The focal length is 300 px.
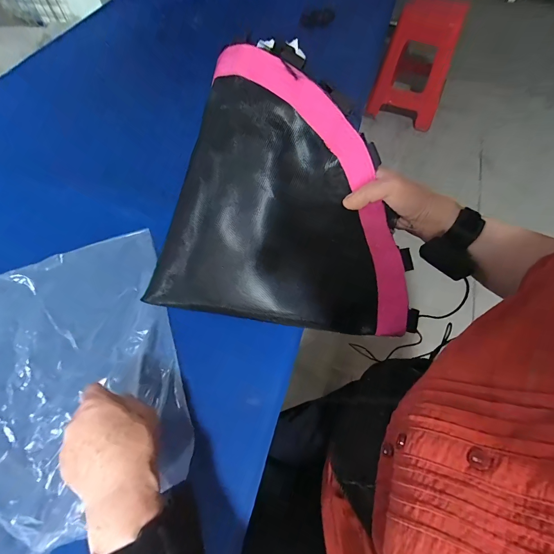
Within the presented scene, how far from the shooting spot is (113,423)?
27.2cm

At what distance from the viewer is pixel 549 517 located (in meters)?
0.16

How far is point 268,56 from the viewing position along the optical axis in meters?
0.37

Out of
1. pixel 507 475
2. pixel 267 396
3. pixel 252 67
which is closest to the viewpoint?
pixel 507 475

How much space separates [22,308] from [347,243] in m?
0.51

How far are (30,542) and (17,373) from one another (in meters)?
0.21

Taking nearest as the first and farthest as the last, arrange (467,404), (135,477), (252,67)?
(467,404) → (135,477) → (252,67)

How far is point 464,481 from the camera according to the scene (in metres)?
0.20

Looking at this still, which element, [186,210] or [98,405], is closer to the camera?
[98,405]

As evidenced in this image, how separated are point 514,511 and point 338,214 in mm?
318

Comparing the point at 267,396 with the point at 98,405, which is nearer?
the point at 98,405

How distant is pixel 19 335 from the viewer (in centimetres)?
46.1

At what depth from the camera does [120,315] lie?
47.0cm

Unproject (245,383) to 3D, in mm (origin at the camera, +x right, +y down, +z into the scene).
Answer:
(-43, 146, 417)

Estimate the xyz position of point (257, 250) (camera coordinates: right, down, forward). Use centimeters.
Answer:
(-2.6, -3.5, 40.2)

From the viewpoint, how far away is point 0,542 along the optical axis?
323mm

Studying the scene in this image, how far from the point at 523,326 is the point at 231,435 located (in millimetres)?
335

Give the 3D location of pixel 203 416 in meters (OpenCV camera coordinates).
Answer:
(-0.095, 0.179, 0.388)

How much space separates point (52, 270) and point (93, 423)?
35.2cm

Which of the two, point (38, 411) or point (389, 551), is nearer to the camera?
point (389, 551)

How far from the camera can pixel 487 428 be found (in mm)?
208

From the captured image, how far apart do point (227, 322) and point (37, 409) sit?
0.898 ft

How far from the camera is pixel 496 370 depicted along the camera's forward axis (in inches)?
8.88
